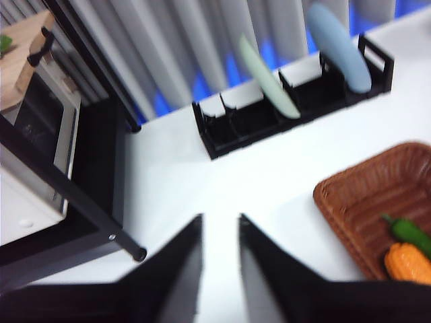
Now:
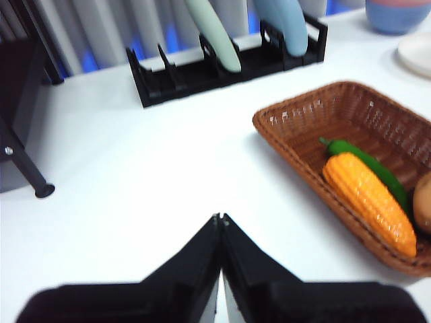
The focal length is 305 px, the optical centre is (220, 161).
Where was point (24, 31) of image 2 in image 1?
[105, 91]
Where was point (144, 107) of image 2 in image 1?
[211, 159]
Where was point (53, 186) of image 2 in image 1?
[145, 249]
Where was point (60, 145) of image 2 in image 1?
[146, 202]
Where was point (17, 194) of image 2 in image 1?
[118, 254]
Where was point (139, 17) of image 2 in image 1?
[199, 61]
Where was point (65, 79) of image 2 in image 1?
[142, 125]
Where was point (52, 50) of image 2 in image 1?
[128, 103]
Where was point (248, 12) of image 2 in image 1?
[308, 34]
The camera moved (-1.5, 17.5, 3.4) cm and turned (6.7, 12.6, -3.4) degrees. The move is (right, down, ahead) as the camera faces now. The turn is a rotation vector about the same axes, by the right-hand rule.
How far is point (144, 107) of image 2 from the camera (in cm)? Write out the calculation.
In image 1: (211, 159)
Lens distortion: small
Corrected for the turn = (211, 159) rotated by (-6.7, -12.6, 3.4) degrees = (141, 193)
Parallax in y = 193 - 107 = 86 px
Pixels from centre = 193 - 161 = 32 px
Depth = (focal length * move down - pixels from centre * move ahead) / parallax = (305 * 17.5 - 32 * 3.4) / 86 = (5337.5 - 108.8) / 86 = 5228.7 / 86 = 60.8 cm
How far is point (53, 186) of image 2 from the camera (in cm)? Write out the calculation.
In image 1: (145, 249)
Lens distortion: small
Corrected for the turn = (145, 249) rotated by (-6.7, -12.6, 3.4) degrees = (56, 292)
Parallax in y = 292 - 186 = 106 px
Pixels from centre = 292 - 161 = 131 px
Depth = (focal length * move down - pixels from centre * move ahead) / parallax = (305 * 17.5 - 131 * 3.4) / 106 = (5337.5 - 445.4) / 106 = 4892.1 / 106 = 46.2 cm
